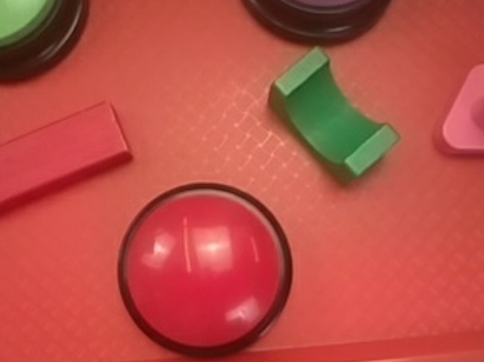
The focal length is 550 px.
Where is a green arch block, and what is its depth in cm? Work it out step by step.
Position in the image: (332, 112)
Edges: (288, 70), (373, 164)
Apparent span = sqrt((373 - 288)^2 + (164 - 70)^2) = 127 px
True span ≈ 6.2 cm
Distance from the camera = focal length * true span / apparent span = 550 * 6.2 / 127 = 26.9 cm
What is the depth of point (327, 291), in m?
0.287
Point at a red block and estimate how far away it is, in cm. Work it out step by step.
Position in the image: (40, 157)
Edges: (25, 133), (50, 192)
Apparent span = sqrt((50 - 25)^2 + (192 - 133)^2) = 64 px
True span ≈ 3.2 cm
Distance from the camera = focal length * true span / apparent span = 550 * 3.2 / 64 = 27.5 cm
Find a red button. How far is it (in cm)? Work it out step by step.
Position in the image: (206, 266)
Edges: (148, 336), (258, 204)
Apparent span = sqrt((258 - 148)^2 + (336 - 204)^2) = 172 px
True span ≈ 8.1 cm
Distance from the camera = focal length * true span / apparent span = 550 * 8.1 / 172 = 25.9 cm
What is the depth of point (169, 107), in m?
0.291
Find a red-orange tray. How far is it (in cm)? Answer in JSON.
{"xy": [474, 284], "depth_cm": 28.9}
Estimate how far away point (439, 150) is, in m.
0.292
